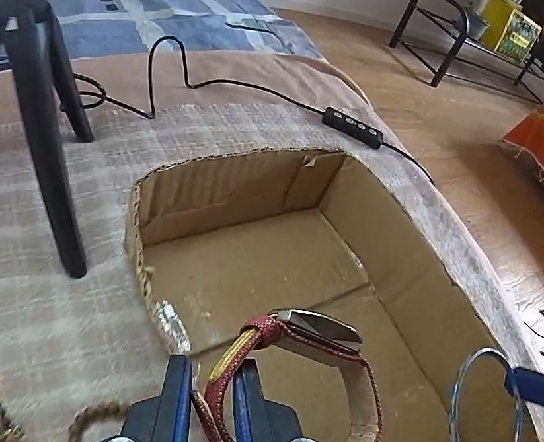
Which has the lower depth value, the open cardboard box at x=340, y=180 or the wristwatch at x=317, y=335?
The closer one is the wristwatch.
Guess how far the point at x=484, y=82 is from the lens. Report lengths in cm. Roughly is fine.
It's 200 cm away.
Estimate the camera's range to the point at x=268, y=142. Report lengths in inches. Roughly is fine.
Close to 15 in.
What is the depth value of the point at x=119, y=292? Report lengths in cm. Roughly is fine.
Maybe 23 cm.
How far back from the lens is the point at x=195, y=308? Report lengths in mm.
Around 234 mm.
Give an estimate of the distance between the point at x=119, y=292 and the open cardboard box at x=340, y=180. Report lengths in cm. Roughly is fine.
About 18 cm apart.
